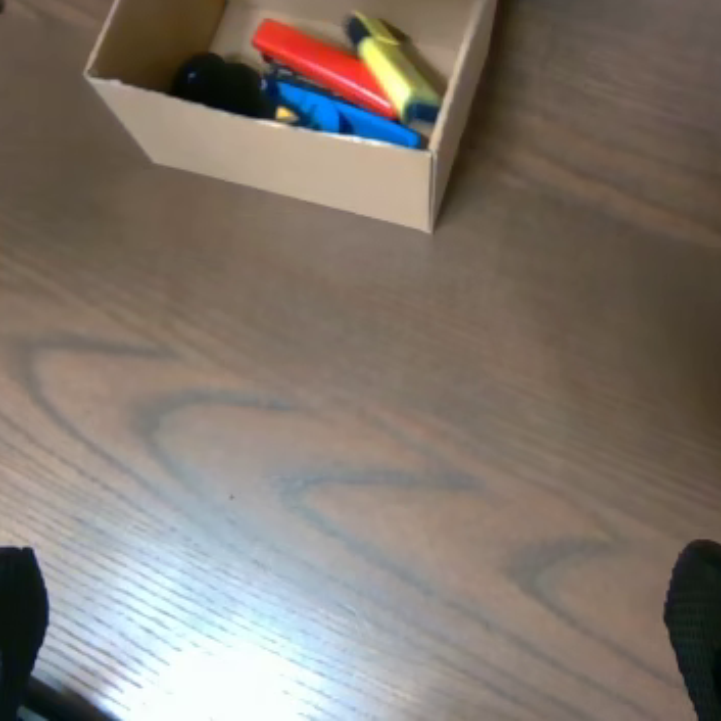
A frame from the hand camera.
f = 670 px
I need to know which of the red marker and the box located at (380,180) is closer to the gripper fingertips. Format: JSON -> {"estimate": "box"}
